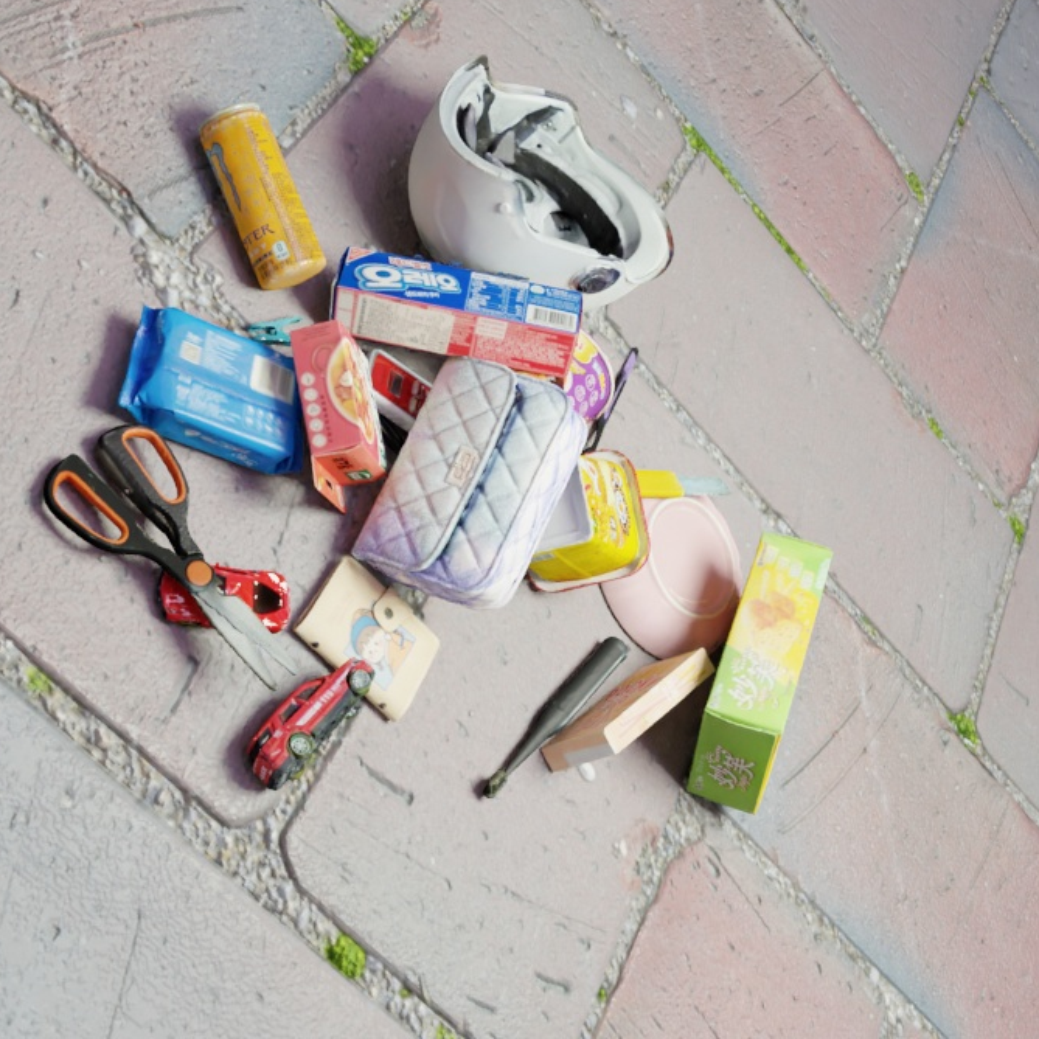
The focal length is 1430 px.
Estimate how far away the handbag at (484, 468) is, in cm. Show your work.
Edges: (529, 376), (426, 593)
True size ≈ 19.3 cm
Apparent size = √((529 - 426)² + (593 - 376)²) = 240 px
Distance from the camera = focal length · true size / apparent size = 1430 · 19.3 / 240 = 115.0 cm
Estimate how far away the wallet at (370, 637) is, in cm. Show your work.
Edges: (321, 588), (422, 682)
True size ≈ 11.0 cm
Apparent size = √((422 - 321)² + (682 - 588)²) = 138 px
Distance from the camera = focal length · true size / apparent size = 1430 · 11.0 / 138 = 114.0 cm
